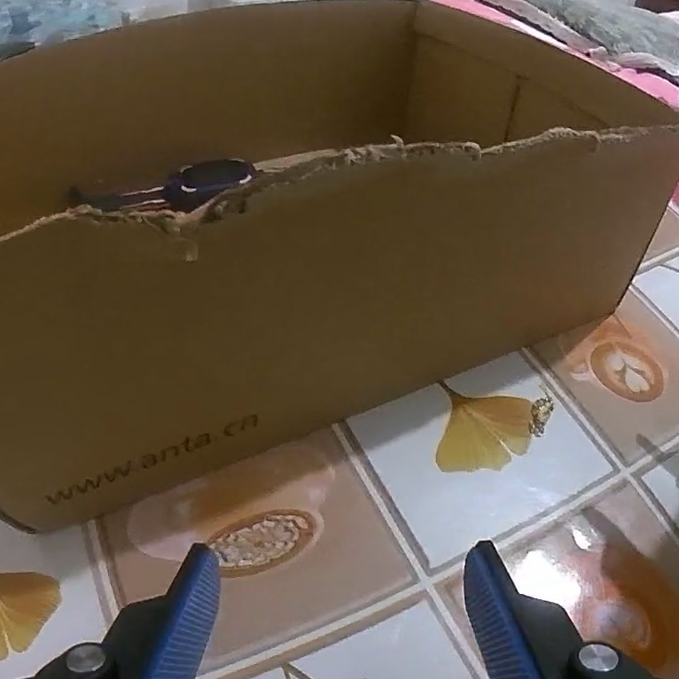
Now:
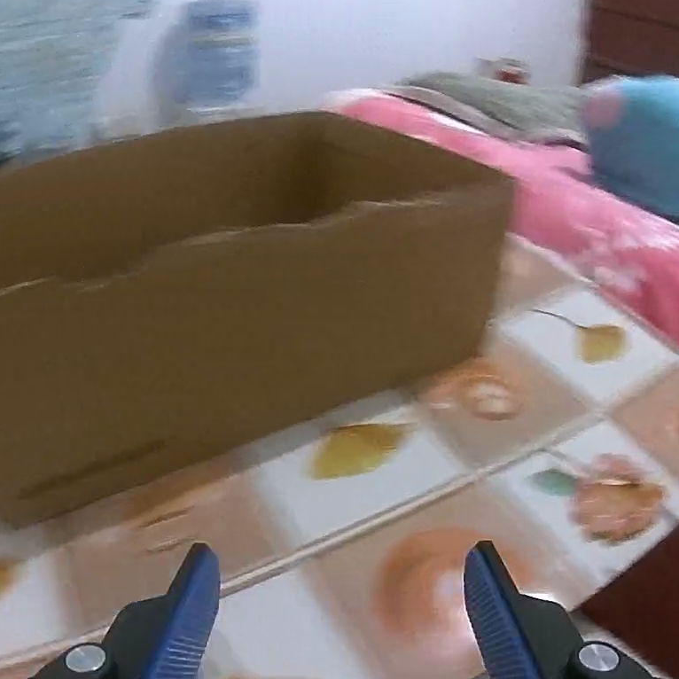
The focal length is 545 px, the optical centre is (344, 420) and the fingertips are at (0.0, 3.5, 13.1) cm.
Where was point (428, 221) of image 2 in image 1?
[604, 156]
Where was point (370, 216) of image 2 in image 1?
[545, 145]
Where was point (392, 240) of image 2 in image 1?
[555, 175]
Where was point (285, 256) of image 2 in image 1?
[436, 187]
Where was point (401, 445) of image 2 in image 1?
[536, 428]
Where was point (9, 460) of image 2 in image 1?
[24, 460]
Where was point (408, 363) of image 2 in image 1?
[539, 321]
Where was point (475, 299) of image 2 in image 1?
[630, 250]
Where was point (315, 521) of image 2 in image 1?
[446, 531]
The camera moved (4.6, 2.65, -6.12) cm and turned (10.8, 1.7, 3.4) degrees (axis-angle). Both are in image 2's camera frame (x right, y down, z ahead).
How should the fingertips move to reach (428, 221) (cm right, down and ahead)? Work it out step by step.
Match in image 1: (604, 156)
Lens distortion: too large to triangulate
Depth ~ 24.2 cm
Right of the camera ~ 3.9 cm
Down from the camera ~ -9.4 cm
Offset = (right, down, depth) - fingertips = (3.9, -9.4, 24.2) - (0.0, 3.5, 13.1) = (3.9, -12.9, 11.1) cm
Between the fingers? no
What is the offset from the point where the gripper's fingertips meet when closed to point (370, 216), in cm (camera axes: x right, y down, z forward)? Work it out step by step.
Match in image 1: (545, 145)
Lens distortion: too large to triangulate
Depth ~ 22.1 cm
Right of the camera ~ 1.1 cm
Down from the camera ~ -8.7 cm
Offset = (right, down, depth) - fingertips = (1.1, -8.7, 22.1) - (0.0, 3.5, 13.1) = (1.1, -12.2, 9.0) cm
Between the fingers? no
